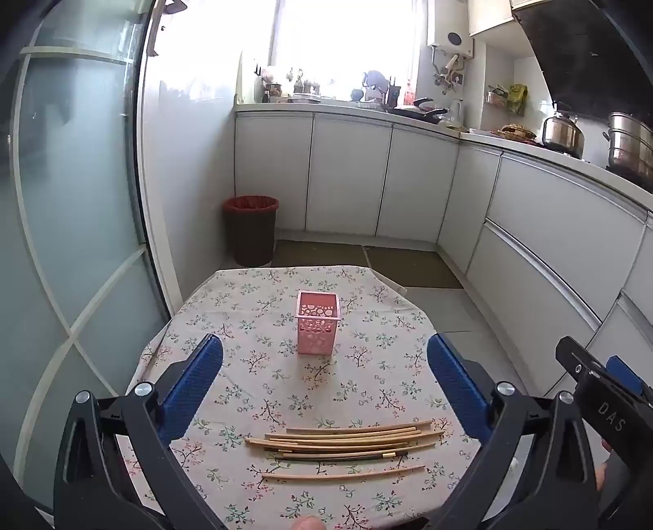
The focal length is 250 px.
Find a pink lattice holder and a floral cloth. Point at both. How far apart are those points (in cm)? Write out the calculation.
Pink lattice holder: at (316, 335), depth ≈ 43.9 cm
Floral cloth: at (377, 378), depth ≈ 43.0 cm
Difference across the image ≈ 14.1 cm
Depth difference = 43.9 - 43.0 = 0.9 cm
Distance = sqrt(difference across the image^2 + depth difference^2) = sqrt(14.1^2 + 0.9^2) = 14.1 cm
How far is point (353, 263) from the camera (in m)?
1.311
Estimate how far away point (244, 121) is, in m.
1.071
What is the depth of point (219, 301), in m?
0.574
